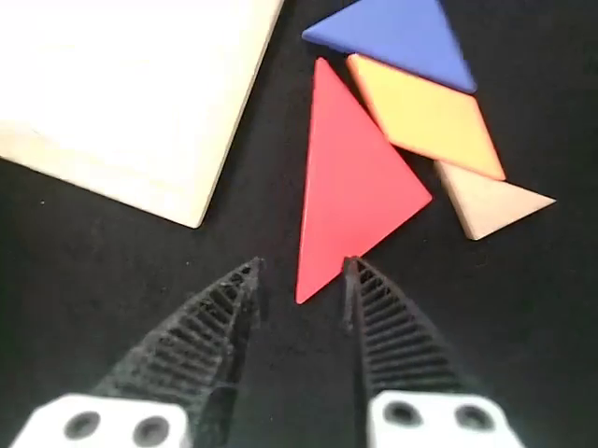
1. Please tell me the depth of the surface at (505, 385) as seen from the camera.
19.1 centimetres.
2. From where this photo was taken, how far away is the red triangle @ (350, 196)?
16.7 centimetres.
3. The surface at (102, 222) and the surface at (430, 419): which of them is farther from the lens?
The surface at (102, 222).
